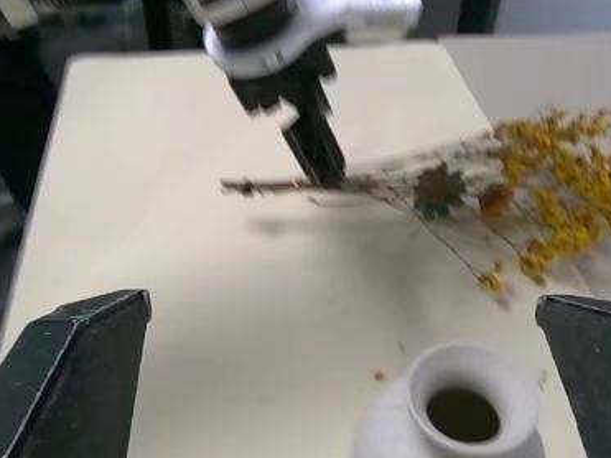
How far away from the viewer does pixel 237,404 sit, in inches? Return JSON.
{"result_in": 15.2}
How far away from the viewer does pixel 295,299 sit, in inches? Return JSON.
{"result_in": 17.7}
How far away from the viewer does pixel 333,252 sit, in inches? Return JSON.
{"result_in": 19.1}
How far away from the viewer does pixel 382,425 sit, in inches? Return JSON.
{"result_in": 9.9}
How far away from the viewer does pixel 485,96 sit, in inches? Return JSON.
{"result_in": 25.8}
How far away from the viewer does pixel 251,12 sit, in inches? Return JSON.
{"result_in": 13.3}
